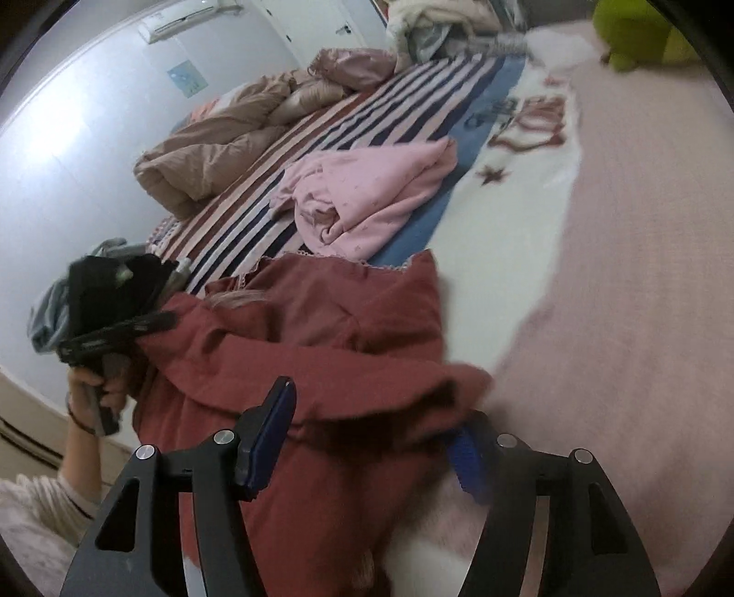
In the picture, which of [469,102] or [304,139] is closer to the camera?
[469,102]

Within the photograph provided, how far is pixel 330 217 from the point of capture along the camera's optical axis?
0.28 metres

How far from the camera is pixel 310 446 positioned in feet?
0.44

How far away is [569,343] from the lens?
0.12 metres

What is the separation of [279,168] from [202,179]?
27.6 cm

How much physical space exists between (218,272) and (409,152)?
31.8 centimetres

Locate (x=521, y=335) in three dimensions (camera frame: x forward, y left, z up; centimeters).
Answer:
(13.1, -8.5, -1.2)

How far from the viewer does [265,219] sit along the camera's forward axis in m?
0.41

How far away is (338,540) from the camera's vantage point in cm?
10.2

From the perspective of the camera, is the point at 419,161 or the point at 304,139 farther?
the point at 304,139

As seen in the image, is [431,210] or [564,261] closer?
[564,261]

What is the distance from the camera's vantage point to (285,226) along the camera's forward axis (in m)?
0.36

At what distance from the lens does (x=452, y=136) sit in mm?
289

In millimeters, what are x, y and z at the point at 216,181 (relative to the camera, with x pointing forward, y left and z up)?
(659, 404, 370)

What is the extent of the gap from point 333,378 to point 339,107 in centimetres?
86.6

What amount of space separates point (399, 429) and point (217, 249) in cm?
46.3

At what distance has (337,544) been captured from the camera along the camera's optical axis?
10.1 cm
